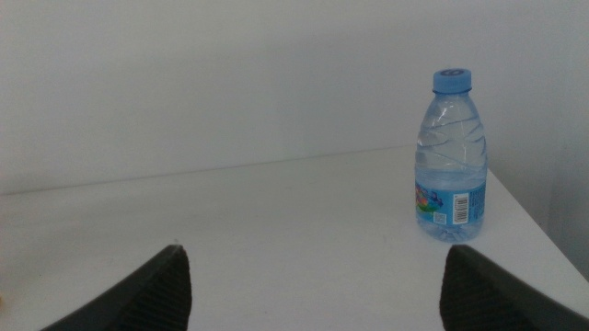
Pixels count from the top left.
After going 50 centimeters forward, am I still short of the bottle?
no
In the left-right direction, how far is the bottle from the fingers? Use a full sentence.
For the fingers to line up with the bottle, the hand should shift 13.4 centimeters right.
